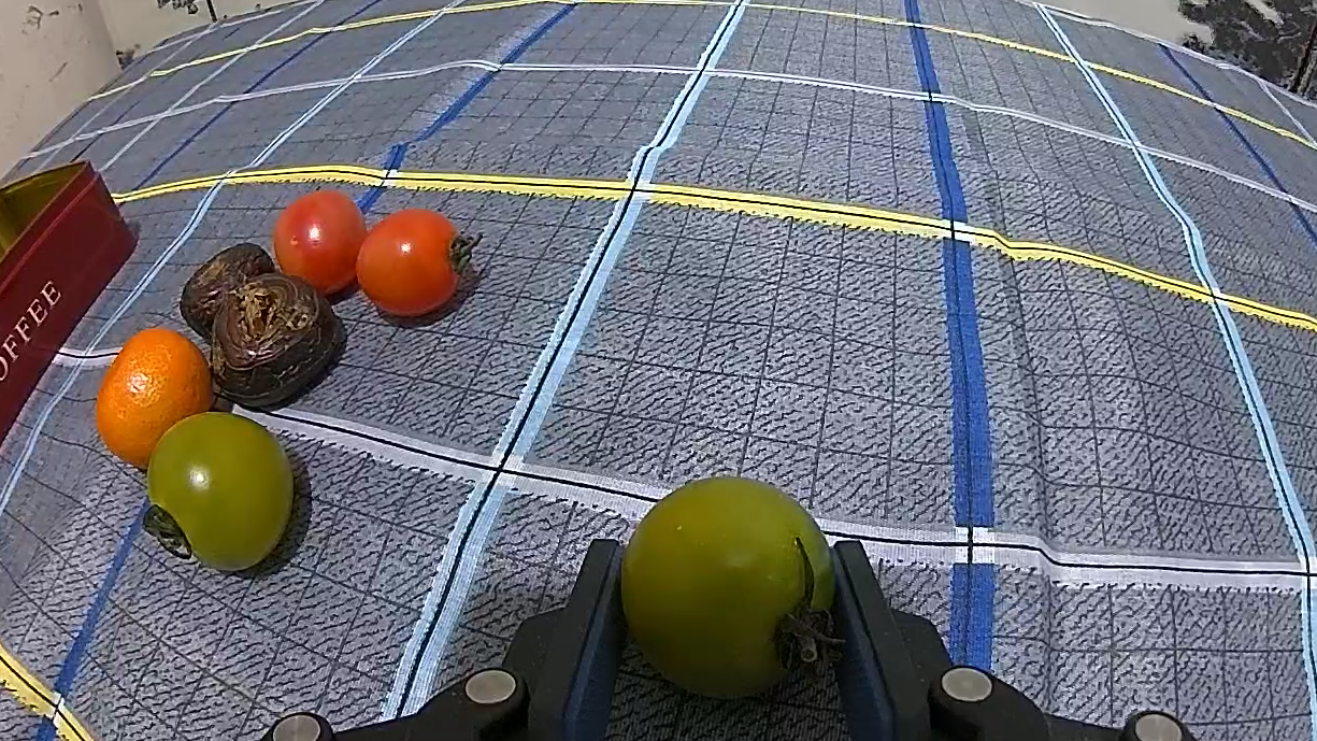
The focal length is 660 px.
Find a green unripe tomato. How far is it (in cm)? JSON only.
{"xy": [719, 583], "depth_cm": 9.4}
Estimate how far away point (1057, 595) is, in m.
0.121
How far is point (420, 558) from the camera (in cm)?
12.8
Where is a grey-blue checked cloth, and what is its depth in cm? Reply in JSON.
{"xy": [1048, 362], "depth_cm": 16.2}
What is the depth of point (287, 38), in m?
0.389
